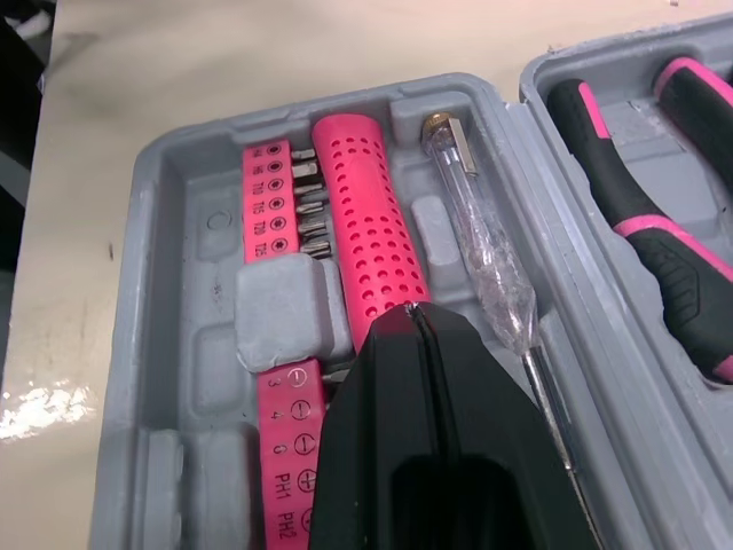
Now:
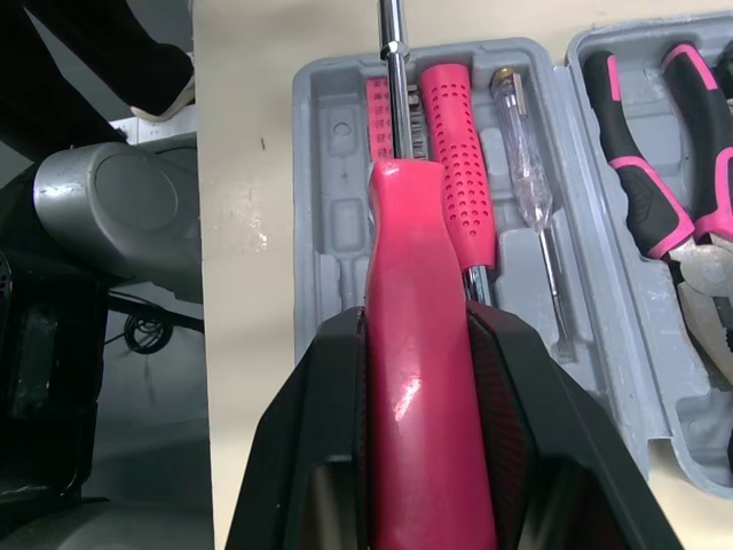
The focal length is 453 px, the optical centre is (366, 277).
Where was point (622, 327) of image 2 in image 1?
[711, 531]
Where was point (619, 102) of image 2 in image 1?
[608, 140]
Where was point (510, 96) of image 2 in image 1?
[449, 150]
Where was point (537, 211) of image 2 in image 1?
[514, 318]
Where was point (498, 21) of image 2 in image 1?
[427, 65]
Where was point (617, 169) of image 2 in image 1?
[629, 236]
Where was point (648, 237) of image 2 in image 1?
[710, 344]
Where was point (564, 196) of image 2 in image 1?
[552, 289]
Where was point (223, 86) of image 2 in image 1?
[70, 180]
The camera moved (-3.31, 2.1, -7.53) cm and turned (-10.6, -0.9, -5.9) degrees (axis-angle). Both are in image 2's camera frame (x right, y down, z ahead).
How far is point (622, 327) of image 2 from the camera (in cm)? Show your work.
Same point in image 1: (711, 531)
Lens distortion: small
With the camera's turn undone = (711, 531) rotated by (10.6, 0.9, 5.9) degrees = (670, 463)
Parallax in y = 463 − 327 = 136 px
Pixels from centre = 463 − 277 = 186 px
Depth = (focal length × move down − pixels from centre × move ahead) / parallax = (453 × 2.1 − 186 × (-7.53)) / 136 = (951.3 − (-1400.58)) / 136 = 2351.88 / 136 = 17.3 cm
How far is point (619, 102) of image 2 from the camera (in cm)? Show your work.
Same point in image 1: (608, 140)
Lens distortion: small
With the camera's turn undone = (608, 140) rotated by (10.6, 0.9, 5.9) degrees = (654, 70)
Parallax in x = 654 − 619 = 35 px
Pixels from centre = 654 − 366 = 288 px
Depth = (focal length × move right − pixels from centre × move ahead) / parallax = (453 × (-3.31) − 288 × (-7.53)) / 35 = (-1499.43 − (-2168.64)) / 35 = 669.21 / 35 = 19.1 cm
